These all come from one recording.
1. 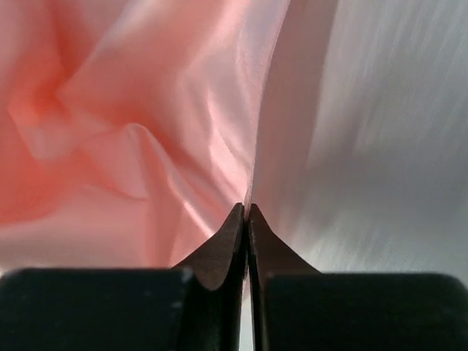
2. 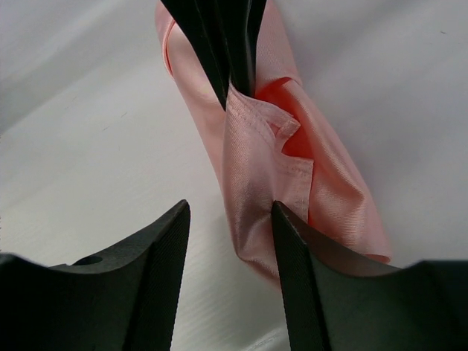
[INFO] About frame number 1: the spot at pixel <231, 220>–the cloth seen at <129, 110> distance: 8.6 centimetres
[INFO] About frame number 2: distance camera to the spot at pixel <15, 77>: 34.3 centimetres
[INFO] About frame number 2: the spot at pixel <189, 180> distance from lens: 20.0 centimetres
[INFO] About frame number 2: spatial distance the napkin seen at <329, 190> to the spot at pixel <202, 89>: 9.7 centimetres
